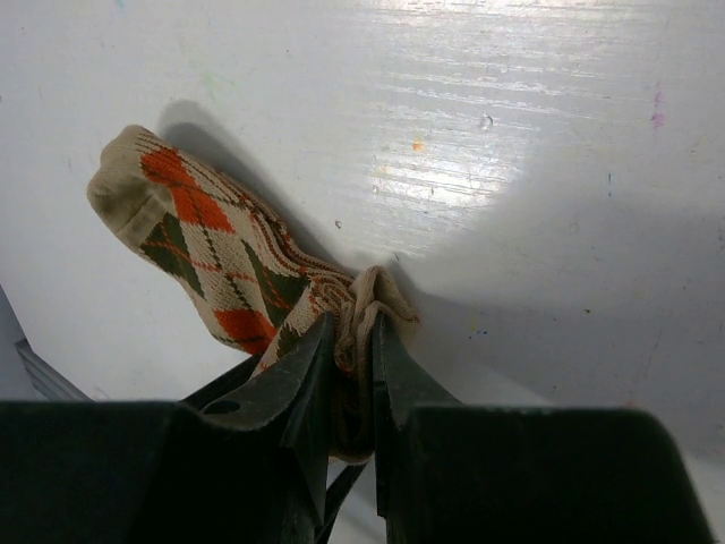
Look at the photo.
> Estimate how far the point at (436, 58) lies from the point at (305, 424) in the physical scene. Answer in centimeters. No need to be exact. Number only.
9
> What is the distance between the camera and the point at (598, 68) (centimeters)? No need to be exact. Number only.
9
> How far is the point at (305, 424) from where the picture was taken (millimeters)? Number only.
77
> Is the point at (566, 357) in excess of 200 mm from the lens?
No
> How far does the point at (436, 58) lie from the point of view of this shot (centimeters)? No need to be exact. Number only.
11
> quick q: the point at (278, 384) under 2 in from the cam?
No
